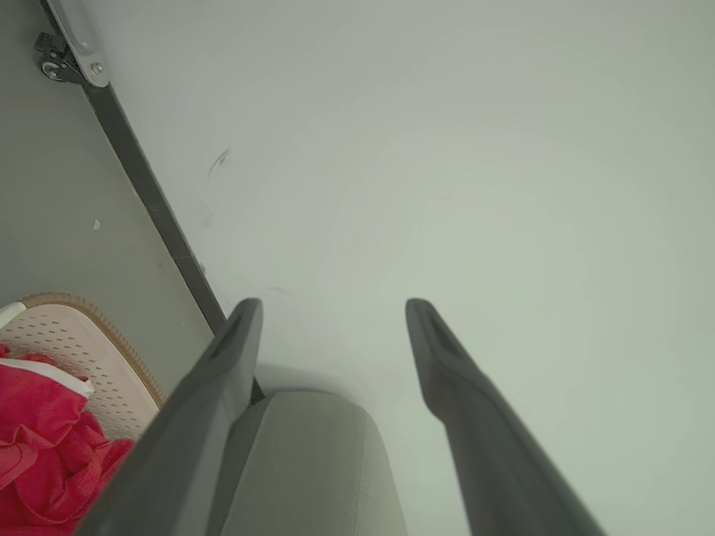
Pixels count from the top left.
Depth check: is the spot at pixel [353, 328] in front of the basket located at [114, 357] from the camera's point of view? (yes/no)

No.

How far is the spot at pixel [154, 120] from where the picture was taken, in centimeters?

I'd estimate 53.0 centimeters.

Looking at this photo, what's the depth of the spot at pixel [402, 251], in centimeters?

60.7 centimeters or so.

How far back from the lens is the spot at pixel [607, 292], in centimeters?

59.7 centimeters or so.

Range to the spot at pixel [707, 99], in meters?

About 0.429 meters from the camera.

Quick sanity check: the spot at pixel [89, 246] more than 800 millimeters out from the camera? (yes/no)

No.

